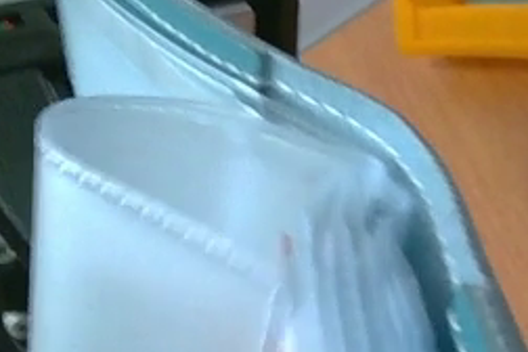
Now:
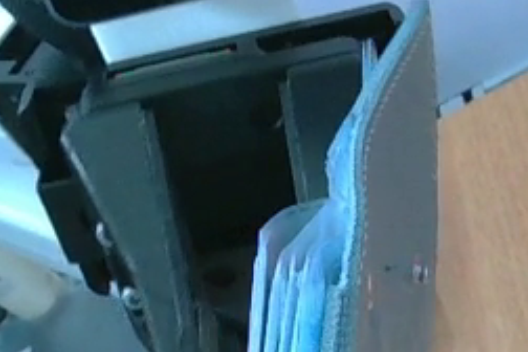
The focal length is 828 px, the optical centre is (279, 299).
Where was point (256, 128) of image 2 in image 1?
moved
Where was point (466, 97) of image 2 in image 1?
hidden
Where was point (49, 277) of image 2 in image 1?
out of view
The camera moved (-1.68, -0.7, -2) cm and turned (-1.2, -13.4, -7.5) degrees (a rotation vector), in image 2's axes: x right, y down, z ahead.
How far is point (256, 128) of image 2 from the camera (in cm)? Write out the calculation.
In image 1: it moved, so can't triangulate
Estimated depth ≈ 19.8 cm
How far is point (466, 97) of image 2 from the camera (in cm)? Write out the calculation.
In image 1: hidden, so can't triangulate
Estimated depth ≈ 68.9 cm
